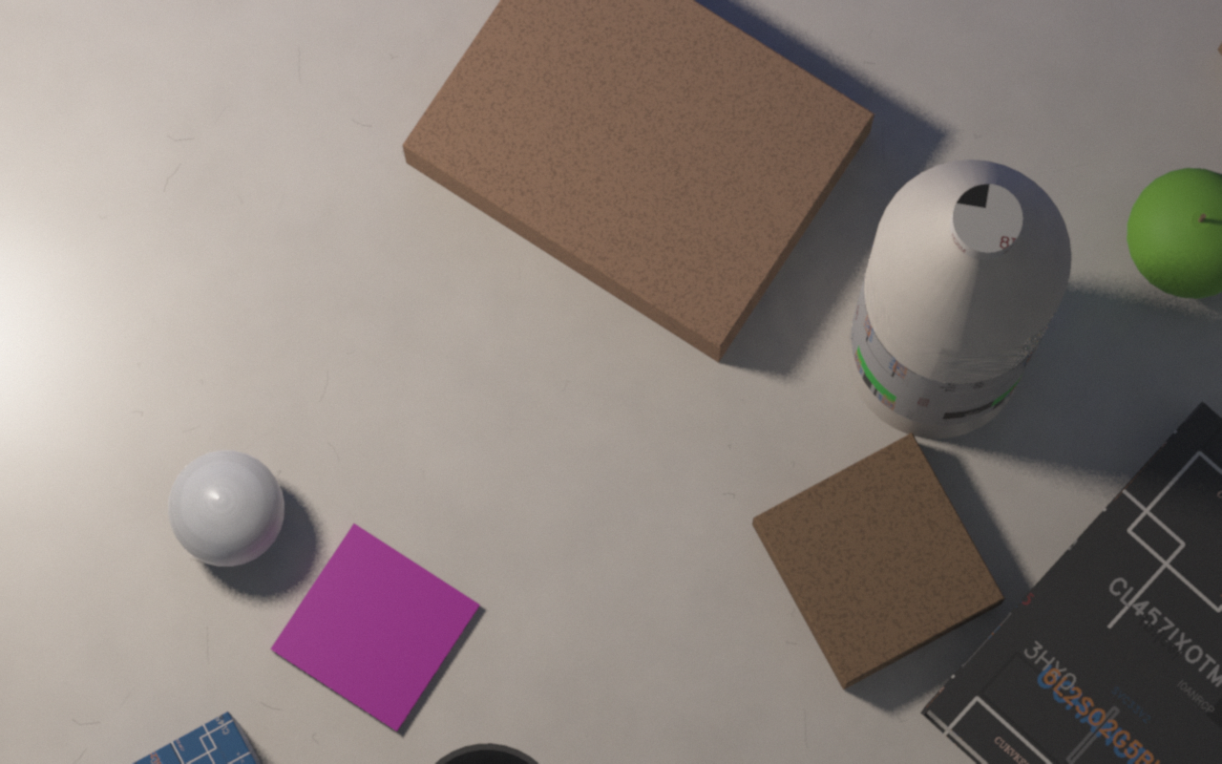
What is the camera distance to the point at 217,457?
2.08m

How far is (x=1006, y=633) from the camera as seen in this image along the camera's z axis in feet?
6.80

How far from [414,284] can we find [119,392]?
0.513 ft

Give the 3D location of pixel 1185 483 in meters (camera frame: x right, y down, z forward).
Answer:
(0.280, 0.050, 2.086)

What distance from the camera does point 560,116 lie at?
211.1 cm

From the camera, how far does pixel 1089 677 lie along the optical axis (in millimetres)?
2069

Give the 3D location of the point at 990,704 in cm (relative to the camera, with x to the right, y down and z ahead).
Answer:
(18.3, 15.6, 206.7)

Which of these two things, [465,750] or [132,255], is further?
[132,255]

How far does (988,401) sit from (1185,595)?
0.14 meters

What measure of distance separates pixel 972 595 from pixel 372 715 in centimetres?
29.9

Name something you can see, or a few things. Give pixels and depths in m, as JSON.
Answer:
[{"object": "ball", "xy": [225, 508], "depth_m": 2.062}, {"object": "box", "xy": [877, 561], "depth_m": 2.088}]

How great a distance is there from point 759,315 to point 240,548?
0.28 meters

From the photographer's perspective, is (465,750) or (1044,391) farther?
(1044,391)

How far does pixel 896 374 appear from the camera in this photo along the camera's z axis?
2002mm

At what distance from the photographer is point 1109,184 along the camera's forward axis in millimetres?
2147

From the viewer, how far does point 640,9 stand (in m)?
2.12

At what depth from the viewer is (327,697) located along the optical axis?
210.2 cm
